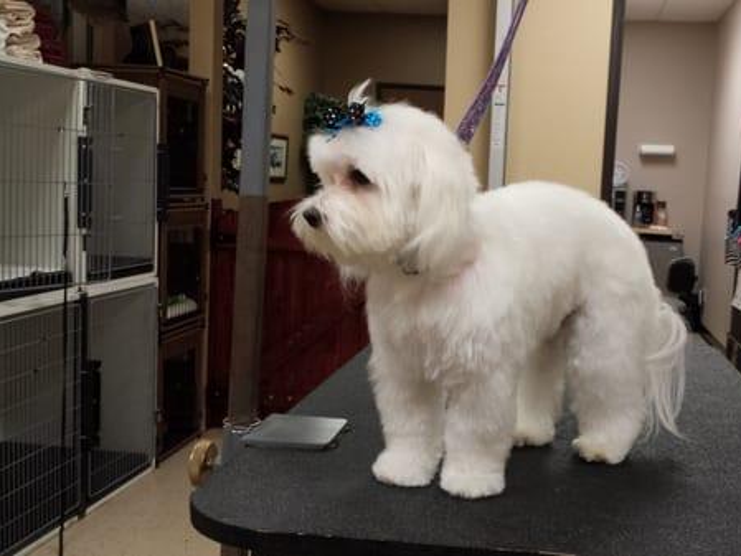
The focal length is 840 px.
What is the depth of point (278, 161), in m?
6.250
